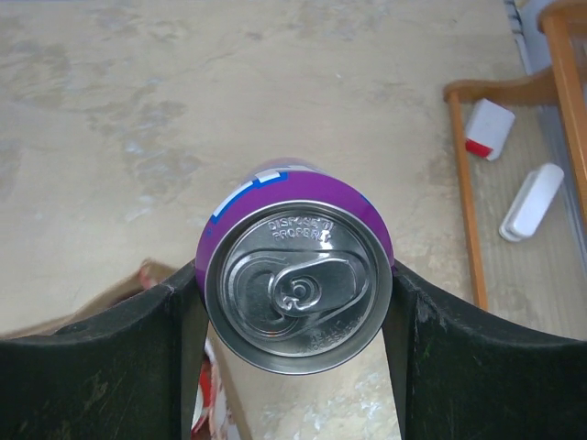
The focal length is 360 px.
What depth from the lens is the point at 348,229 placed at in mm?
108

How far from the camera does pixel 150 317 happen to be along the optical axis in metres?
0.085

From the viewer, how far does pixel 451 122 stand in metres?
0.492

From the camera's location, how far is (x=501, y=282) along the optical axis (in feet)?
1.488

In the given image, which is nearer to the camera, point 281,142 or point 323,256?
point 323,256

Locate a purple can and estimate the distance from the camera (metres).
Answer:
(298, 307), 0.109 metres

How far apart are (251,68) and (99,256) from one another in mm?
321

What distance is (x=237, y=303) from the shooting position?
4.31 inches

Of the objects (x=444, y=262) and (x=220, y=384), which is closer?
(x=220, y=384)

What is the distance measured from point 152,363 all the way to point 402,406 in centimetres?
7.5

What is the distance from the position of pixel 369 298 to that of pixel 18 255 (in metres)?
0.469

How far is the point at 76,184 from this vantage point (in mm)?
447

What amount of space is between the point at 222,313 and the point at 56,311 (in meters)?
0.398

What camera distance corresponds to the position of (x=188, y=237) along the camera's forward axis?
44.0 cm

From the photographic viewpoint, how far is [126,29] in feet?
1.671

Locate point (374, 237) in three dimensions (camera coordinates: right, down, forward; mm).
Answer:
(23, 4, 109)

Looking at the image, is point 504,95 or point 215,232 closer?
point 215,232

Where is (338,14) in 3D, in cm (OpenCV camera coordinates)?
(6.0, -32.1, 54.4)
